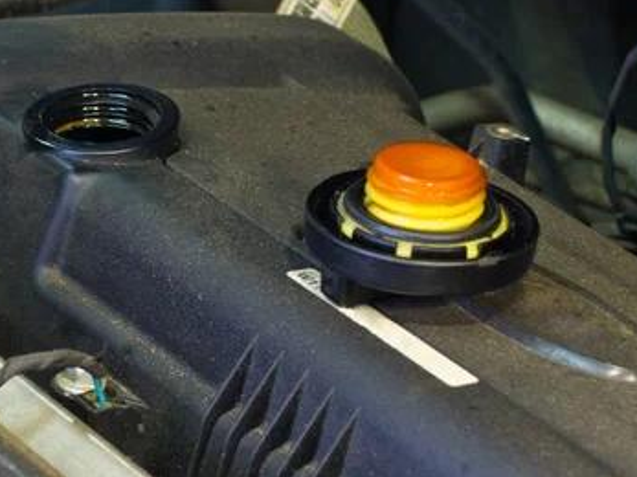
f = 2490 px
How far off is the white sticker label seen at (391,334) from whoever took this picture?
A. 133.4 cm
B. 71.1 cm
C. 250.2 cm
B

